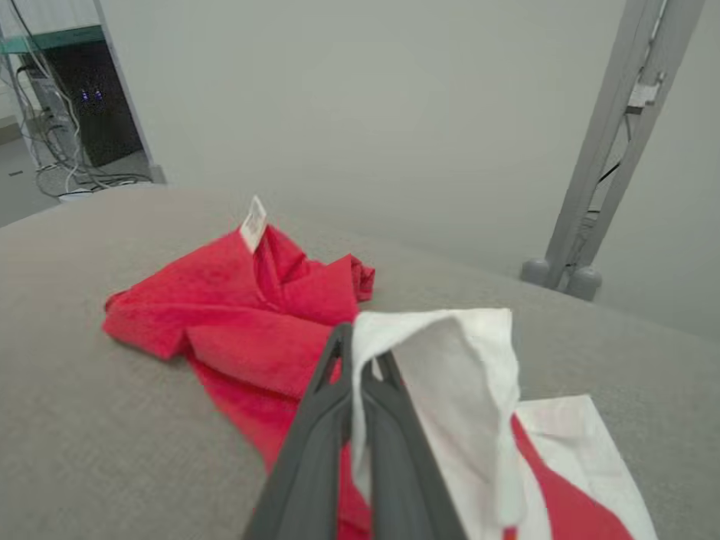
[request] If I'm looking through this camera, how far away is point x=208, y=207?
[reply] 494 mm
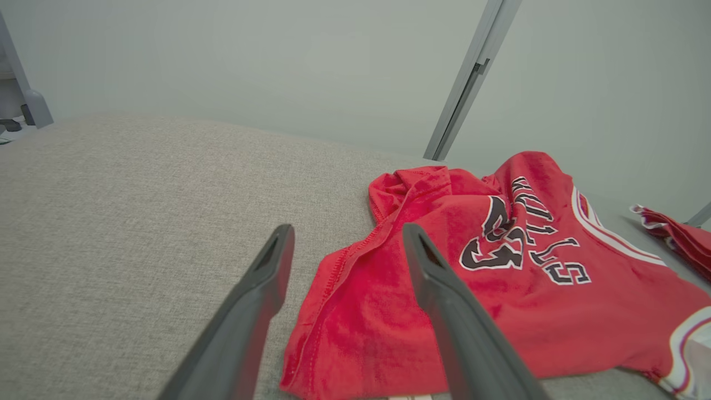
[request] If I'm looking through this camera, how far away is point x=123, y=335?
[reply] 140 mm
